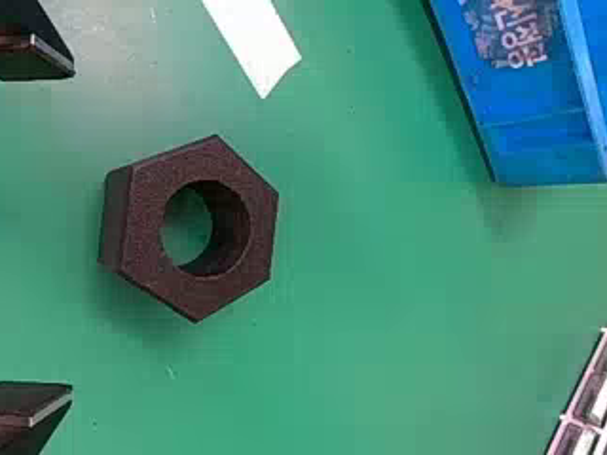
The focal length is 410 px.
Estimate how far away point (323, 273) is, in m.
0.320
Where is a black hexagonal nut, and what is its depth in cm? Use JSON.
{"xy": [202, 285], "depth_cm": 21.3}
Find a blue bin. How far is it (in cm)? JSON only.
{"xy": [562, 61], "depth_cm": 33.0}
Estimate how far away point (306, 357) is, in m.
0.314
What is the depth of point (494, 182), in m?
0.445
